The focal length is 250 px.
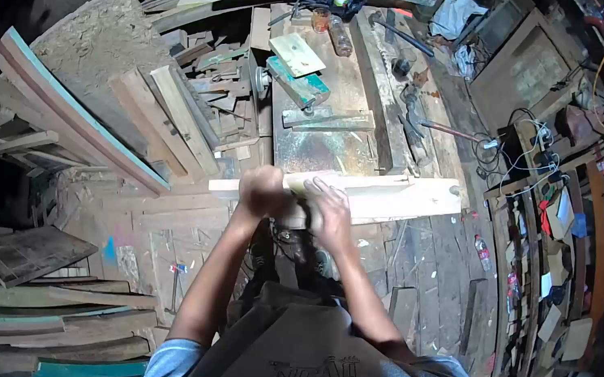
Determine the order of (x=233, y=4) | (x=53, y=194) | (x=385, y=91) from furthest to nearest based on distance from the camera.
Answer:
(x=53, y=194)
(x=233, y=4)
(x=385, y=91)

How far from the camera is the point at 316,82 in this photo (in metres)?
0.698

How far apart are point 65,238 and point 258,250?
1411 millimetres

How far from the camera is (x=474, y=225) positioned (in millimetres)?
1472

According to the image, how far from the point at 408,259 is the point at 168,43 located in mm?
1824

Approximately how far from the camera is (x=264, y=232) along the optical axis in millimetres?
1401

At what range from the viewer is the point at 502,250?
4.595ft

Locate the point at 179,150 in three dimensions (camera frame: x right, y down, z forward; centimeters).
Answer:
(-61.1, -18.3, 113.3)

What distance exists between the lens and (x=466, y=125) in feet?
5.362

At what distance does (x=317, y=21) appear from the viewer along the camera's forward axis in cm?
79.8

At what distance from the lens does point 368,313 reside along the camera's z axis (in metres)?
0.428

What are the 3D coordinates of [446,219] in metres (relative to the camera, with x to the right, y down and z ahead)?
(0.991, 0.228, 1.496)

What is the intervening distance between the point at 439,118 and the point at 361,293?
25.29 inches

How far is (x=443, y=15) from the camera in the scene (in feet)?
5.098

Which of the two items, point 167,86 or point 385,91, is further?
point 167,86

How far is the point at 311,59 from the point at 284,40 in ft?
0.400

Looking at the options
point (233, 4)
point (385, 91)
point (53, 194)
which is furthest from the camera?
point (53, 194)

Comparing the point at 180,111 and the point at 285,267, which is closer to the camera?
the point at 180,111

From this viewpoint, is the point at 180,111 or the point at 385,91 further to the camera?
the point at 180,111

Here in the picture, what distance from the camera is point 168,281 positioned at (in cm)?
132.8

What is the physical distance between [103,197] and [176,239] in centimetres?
61.9

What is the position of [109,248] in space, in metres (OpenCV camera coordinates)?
(-1.279, 0.441, 1.276)

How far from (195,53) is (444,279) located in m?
1.934
